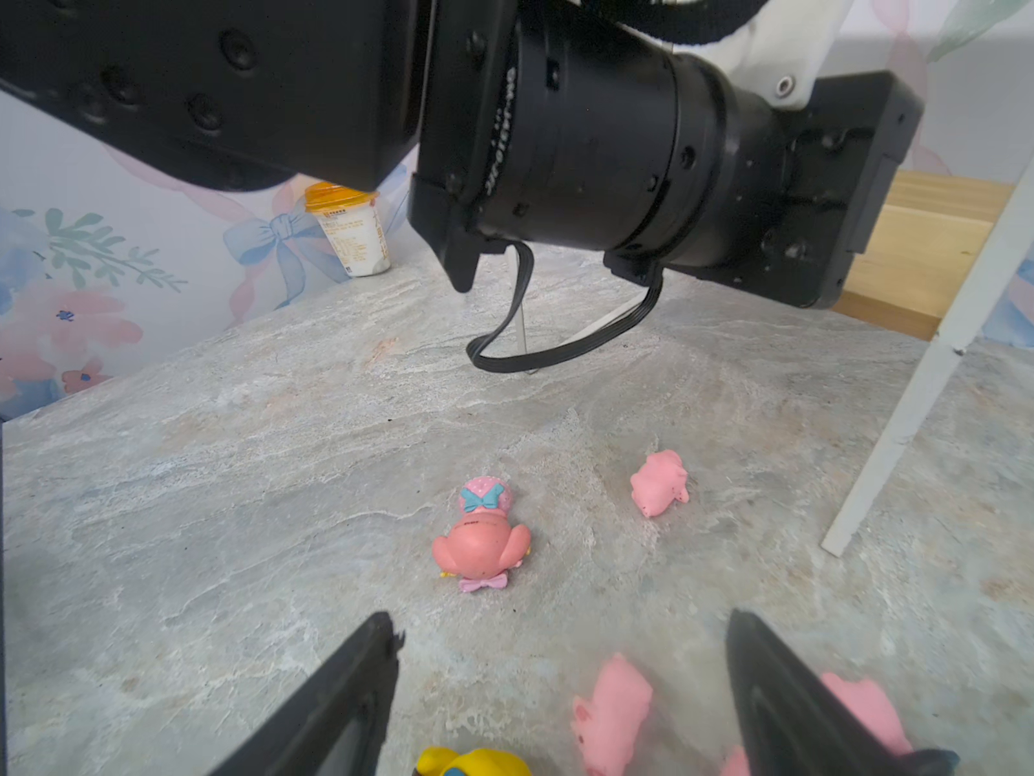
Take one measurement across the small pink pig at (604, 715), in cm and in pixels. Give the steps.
Physical size ≈ 3.1 cm
Edge pixels: (573, 704), (639, 727)
Size in the image = √((639 - 573)² + (727 - 704)²) = 70 px
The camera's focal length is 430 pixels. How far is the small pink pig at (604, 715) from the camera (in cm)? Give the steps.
Depth = focal length · physical size / size in the image = 430 · 3.1 / 70 = 19.0 cm
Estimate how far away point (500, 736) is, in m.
0.215
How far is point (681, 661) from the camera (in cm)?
23.6
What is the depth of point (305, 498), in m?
0.334
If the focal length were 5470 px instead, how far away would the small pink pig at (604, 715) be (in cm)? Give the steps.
Depth = focal length · physical size / size in the image = 5470 · 3.1 / 70 = 242.2 cm
